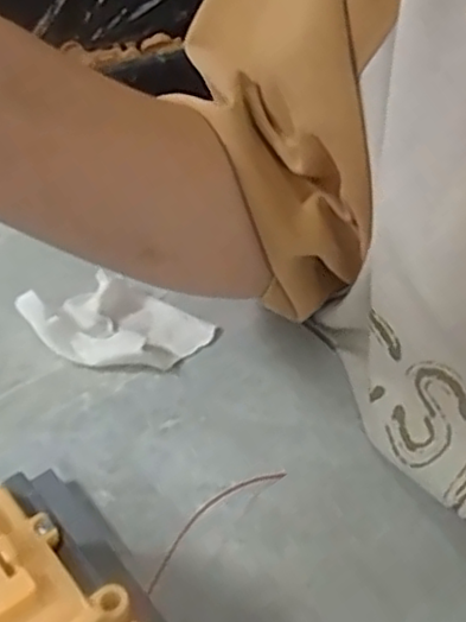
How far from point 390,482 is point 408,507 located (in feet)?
0.038

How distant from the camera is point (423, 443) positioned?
283 mm

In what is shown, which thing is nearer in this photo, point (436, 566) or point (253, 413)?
point (436, 566)

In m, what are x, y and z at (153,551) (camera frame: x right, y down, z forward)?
(-0.027, 0.082, 0.283)

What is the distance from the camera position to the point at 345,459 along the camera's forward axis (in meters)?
0.313

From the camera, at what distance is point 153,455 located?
1.028 feet

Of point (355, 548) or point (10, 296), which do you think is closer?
point (355, 548)

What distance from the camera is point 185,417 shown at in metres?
0.328

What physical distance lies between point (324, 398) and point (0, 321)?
0.501 ft

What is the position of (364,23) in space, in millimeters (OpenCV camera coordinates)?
(42, -93, 234)

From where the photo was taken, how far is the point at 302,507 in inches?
11.73

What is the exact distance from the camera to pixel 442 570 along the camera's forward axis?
0.924ft

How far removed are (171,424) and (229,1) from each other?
0.579ft

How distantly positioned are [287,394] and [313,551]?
2.78 inches

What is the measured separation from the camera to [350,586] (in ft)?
0.903

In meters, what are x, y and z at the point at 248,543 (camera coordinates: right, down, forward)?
(0.006, 0.082, 0.287)

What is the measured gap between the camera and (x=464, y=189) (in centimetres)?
21.9

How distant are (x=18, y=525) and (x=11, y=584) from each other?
1.7 cm

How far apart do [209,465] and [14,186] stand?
0.478ft

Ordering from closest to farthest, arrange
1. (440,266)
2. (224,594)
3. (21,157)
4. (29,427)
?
(21,157)
(440,266)
(224,594)
(29,427)

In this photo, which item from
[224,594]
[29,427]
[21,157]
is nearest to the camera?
[21,157]

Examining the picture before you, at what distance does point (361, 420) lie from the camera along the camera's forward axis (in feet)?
1.066

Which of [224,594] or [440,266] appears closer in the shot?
[440,266]
